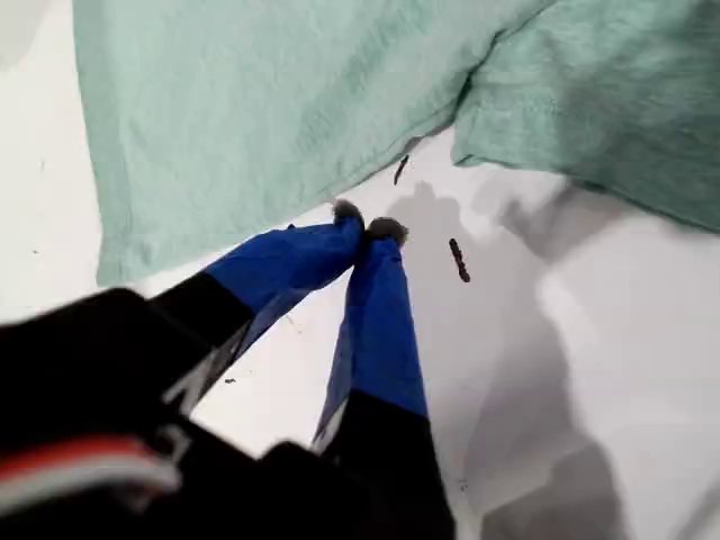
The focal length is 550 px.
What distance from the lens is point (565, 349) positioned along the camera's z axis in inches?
7.30

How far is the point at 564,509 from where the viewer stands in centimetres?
19.0

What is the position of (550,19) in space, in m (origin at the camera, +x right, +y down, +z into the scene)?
(0.061, -0.079, 0.174)

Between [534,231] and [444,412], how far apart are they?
7.5cm

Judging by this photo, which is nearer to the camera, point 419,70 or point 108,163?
point 419,70

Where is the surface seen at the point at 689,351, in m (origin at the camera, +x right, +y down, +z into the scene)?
(0.101, 0.025, 0.169)

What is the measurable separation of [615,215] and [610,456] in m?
0.078

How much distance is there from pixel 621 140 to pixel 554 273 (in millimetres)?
46

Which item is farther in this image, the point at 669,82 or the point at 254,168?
the point at 254,168

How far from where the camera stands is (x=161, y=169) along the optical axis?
0.853 ft

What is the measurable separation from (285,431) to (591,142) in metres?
0.169

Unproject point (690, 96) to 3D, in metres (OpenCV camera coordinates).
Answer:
(0.095, -0.050, 0.159)

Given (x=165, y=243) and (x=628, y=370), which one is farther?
(x=165, y=243)

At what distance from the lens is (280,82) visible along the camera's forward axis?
0.223 metres

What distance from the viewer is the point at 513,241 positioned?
18.9cm

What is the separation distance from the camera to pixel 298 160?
0.223m

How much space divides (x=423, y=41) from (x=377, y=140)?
0.037 m

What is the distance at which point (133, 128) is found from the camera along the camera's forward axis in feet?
0.873

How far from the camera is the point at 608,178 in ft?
0.562

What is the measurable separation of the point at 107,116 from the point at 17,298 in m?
0.127

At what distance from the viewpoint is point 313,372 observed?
234mm
